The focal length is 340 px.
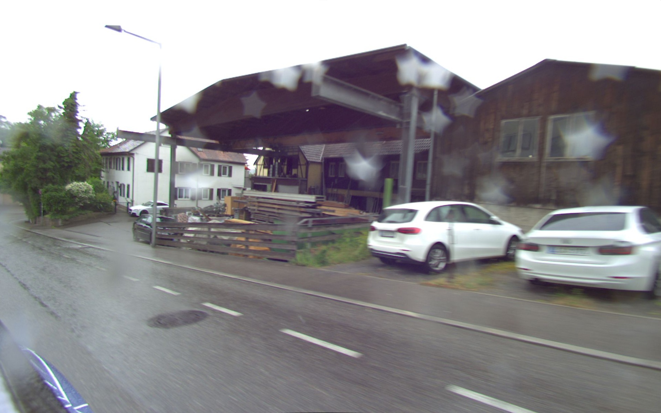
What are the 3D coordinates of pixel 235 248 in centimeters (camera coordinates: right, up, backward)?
(-313, -147, -1195)

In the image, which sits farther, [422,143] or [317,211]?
[422,143]

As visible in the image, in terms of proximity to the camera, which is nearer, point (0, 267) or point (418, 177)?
point (0, 267)

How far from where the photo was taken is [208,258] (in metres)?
10.9

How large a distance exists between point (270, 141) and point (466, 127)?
55.2 ft

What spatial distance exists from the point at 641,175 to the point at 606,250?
4949 mm

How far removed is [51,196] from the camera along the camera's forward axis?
28001 millimetres

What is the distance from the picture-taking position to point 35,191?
32.8m

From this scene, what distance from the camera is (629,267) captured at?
4.70m

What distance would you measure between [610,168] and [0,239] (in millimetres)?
28863

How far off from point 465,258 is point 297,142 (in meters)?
17.2

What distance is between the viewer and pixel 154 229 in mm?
14216

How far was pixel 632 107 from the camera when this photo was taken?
326 inches

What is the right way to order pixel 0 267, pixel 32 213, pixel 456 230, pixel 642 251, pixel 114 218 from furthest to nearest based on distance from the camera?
pixel 32 213
pixel 114 218
pixel 0 267
pixel 456 230
pixel 642 251

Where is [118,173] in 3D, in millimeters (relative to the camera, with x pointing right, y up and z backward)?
(-21763, 3243, -36200)

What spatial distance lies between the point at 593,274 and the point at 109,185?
145ft

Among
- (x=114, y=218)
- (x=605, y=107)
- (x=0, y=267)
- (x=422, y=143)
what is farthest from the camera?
(x=114, y=218)

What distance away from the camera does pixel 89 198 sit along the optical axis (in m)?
29.6

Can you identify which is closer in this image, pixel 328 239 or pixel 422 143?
pixel 328 239

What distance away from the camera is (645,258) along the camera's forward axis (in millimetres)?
4713

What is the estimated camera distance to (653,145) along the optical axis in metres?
8.02

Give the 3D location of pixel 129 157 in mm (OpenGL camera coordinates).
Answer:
(-19056, 4551, -33390)

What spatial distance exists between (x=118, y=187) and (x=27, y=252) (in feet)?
80.6
